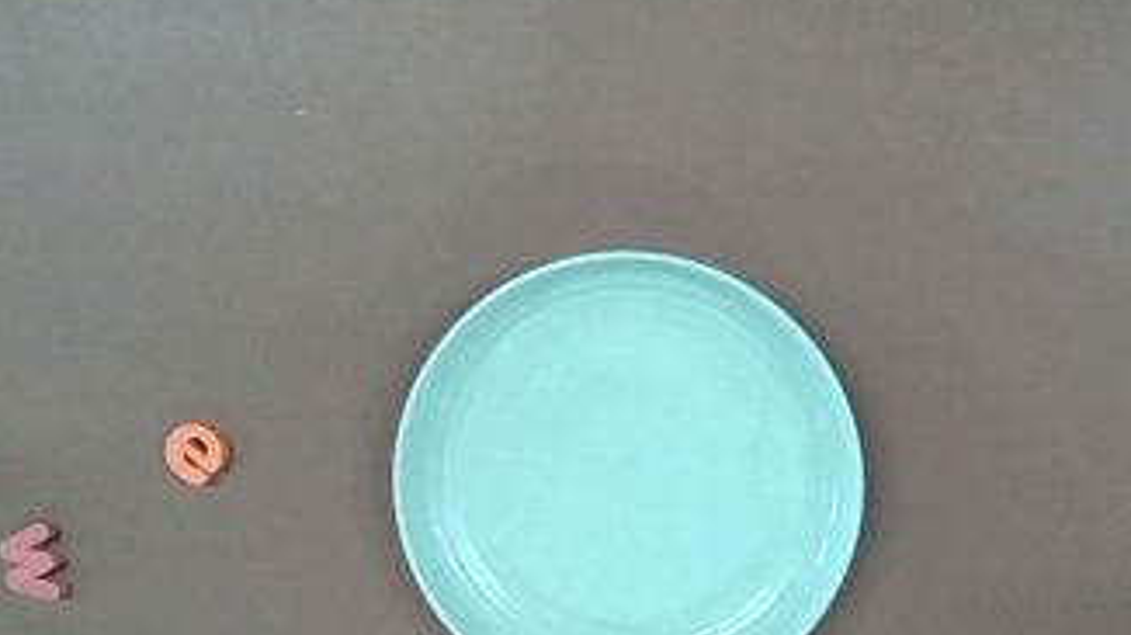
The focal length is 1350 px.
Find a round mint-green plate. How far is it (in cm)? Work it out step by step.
Location: (626, 432)
Edge pixels: (397, 484), (862, 484)
Size in the image = 862 − 397 = 465 px
True size ≈ 19.7 cm
Depth = focal length × true size / size in the image = 1350 × 19.7 / 465 = 57.2 cm
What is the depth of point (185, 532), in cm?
60.4
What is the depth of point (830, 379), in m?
0.556
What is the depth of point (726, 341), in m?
0.571
